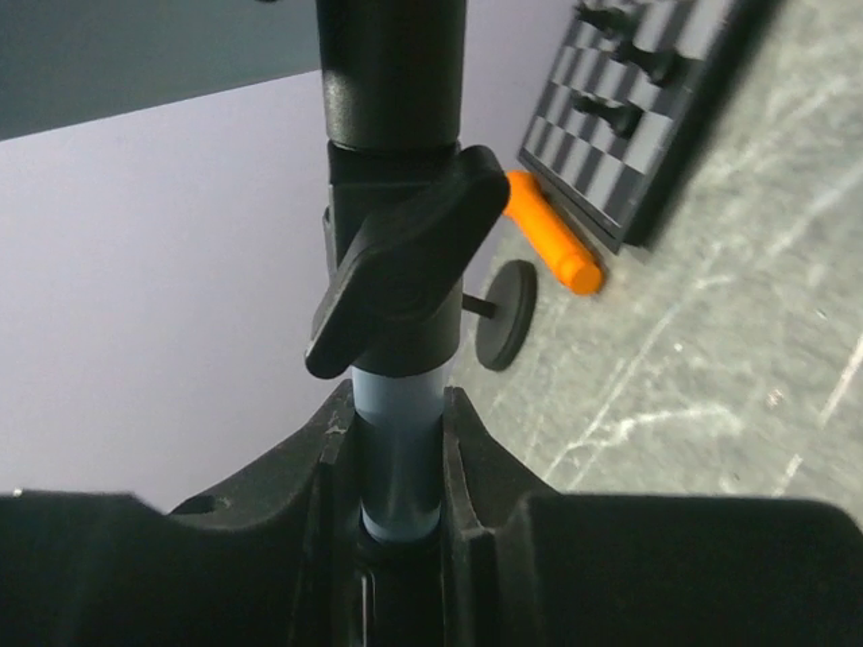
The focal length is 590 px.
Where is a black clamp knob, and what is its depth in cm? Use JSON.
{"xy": [417, 241], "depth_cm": 8.8}
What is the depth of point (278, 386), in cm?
77.7
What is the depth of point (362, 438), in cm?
12.0
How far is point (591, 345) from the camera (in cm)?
41.9
